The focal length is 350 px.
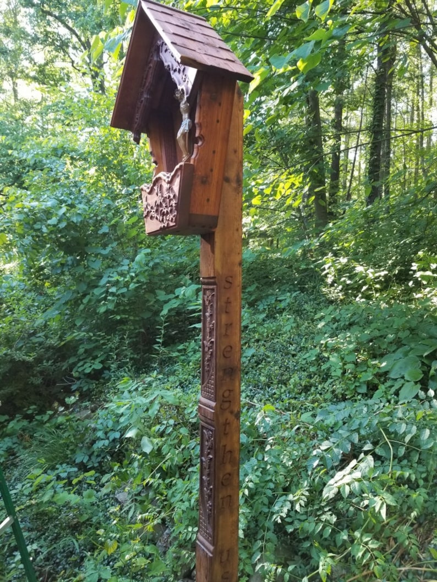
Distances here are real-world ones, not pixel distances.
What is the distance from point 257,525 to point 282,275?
3799 millimetres

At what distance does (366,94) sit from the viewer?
8.94 meters

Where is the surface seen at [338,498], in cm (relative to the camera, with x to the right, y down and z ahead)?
(64, 111, 185)

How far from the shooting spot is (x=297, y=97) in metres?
2.54

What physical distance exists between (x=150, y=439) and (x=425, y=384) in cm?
204

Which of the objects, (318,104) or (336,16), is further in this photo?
(318,104)

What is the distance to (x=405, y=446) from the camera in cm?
183

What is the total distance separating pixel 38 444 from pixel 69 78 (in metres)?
11.8

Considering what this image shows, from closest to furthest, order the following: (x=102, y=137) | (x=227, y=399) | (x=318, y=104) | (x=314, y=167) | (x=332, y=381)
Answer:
1. (x=227, y=399)
2. (x=332, y=381)
3. (x=314, y=167)
4. (x=102, y=137)
5. (x=318, y=104)

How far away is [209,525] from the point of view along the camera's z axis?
1.35 metres

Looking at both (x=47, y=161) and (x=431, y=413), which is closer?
(x=431, y=413)

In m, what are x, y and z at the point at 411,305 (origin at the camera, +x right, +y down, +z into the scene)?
(1.86, 0.14, 3.35)

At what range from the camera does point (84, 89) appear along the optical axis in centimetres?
515

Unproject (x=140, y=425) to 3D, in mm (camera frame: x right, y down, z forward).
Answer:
(-557, 954, 2459)

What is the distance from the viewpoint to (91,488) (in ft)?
8.62

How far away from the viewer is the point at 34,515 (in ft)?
7.82

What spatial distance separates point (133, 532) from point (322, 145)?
511cm

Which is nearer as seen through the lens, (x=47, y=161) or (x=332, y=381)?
(x=332, y=381)

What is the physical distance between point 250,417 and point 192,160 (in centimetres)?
191

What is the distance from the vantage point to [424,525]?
1691 mm

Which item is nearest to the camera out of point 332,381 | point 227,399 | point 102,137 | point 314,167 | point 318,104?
point 227,399

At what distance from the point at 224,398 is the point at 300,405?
1.56 meters

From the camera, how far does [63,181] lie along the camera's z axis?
14.6 feet
